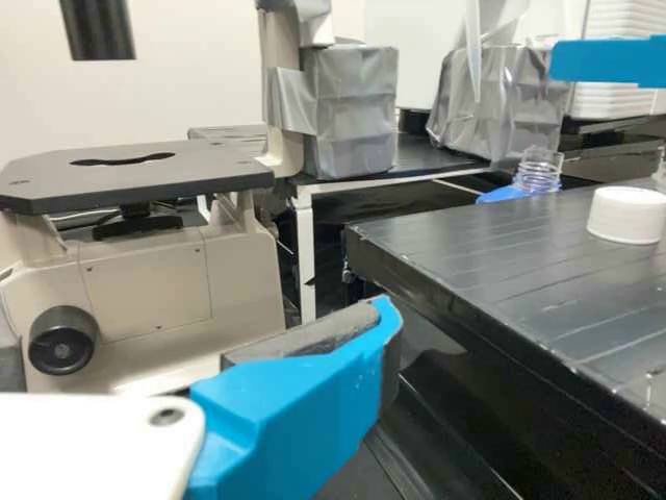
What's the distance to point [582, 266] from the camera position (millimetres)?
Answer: Roughly 221 mm from the viewpoint.
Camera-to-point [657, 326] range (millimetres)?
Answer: It's roughly 168 mm from the lens.
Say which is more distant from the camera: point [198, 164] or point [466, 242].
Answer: Point [198, 164] sits farther back.
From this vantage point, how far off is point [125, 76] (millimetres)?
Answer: I'd estimate 942 mm.
